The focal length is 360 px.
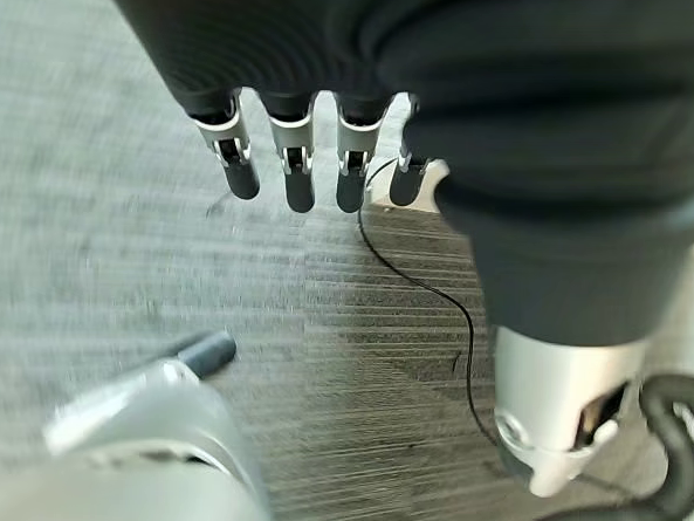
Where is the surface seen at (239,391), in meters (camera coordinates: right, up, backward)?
(-0.170, -0.208, -0.568)

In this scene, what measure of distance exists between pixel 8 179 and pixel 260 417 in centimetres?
48.0

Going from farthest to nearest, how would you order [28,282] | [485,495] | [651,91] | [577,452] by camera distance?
[485,495] → [28,282] → [577,452] → [651,91]

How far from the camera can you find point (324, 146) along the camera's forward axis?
2.097ft

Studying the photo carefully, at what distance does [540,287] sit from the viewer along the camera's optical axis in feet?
0.226

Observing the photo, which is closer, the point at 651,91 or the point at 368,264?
the point at 651,91

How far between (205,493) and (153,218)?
0.451 m

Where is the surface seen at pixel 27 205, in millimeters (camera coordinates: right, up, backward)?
(-430, 73, -509)

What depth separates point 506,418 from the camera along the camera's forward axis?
0.305 feet

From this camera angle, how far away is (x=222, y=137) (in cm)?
14.6

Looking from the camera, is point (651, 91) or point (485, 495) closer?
point (651, 91)

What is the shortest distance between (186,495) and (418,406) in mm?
537

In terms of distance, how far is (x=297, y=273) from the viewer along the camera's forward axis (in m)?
0.606

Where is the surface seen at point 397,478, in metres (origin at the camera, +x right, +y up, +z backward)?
(0.091, -0.396, -0.637)

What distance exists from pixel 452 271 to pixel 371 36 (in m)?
0.671

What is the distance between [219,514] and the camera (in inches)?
7.49

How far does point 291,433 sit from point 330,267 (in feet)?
0.929

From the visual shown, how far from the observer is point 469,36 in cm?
4.9

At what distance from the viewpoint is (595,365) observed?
7.2 cm

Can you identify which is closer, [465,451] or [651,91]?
[651,91]

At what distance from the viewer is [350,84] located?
76 millimetres

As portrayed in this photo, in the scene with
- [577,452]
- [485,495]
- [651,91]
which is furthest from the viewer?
[485,495]

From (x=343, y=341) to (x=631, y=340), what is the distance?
57.1 cm
